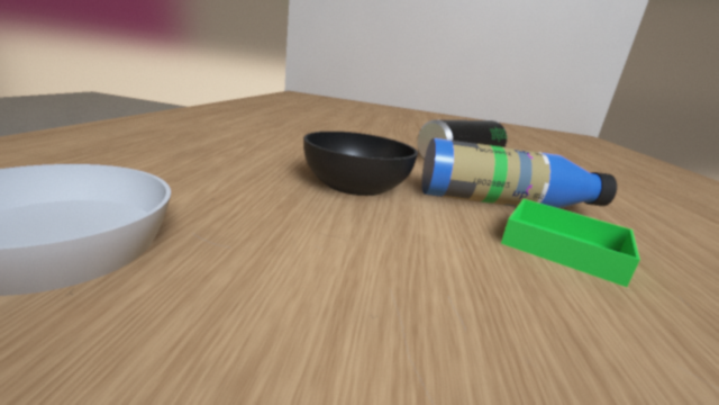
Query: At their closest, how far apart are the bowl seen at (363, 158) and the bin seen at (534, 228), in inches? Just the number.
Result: 3.4
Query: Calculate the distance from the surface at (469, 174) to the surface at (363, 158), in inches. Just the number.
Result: 3.7
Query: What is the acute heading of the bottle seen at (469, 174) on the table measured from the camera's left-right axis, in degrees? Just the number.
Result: 1
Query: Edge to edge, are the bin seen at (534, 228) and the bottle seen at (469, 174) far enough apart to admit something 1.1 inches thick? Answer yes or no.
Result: No.
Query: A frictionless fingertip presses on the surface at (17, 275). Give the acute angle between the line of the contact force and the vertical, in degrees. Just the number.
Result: 68
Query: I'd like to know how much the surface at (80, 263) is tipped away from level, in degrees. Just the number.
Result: 68
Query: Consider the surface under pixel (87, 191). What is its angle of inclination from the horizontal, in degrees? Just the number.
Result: 67
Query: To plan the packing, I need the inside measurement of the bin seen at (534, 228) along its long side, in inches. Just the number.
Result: 2.8
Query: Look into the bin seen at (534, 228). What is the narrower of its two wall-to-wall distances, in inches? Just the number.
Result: 2.2
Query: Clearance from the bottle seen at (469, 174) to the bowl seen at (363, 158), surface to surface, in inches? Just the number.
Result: 0.5
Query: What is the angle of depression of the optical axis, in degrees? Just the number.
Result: 21
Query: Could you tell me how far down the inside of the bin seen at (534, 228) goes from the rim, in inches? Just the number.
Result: 0.7
